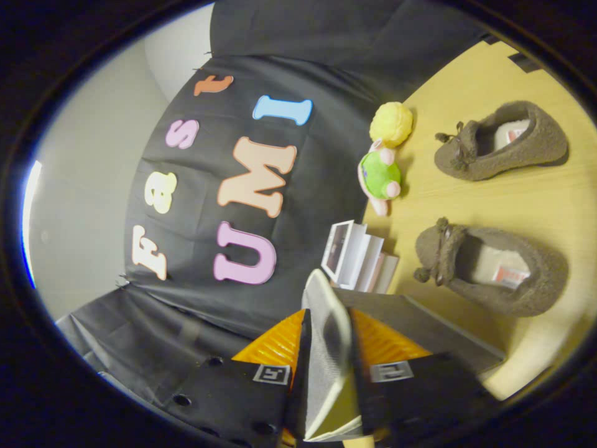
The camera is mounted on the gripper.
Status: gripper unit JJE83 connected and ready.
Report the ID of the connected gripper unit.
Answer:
JJE83
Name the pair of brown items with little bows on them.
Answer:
a pair of shoes
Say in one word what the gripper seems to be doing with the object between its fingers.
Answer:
Grasping
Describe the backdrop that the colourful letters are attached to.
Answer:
The letters are on a black cloth-like backdrop.
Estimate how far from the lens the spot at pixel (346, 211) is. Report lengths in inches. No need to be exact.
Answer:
36 inches
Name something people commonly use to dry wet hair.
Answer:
a towel
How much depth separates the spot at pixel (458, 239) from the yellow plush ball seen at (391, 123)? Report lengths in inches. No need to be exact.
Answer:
13 inches
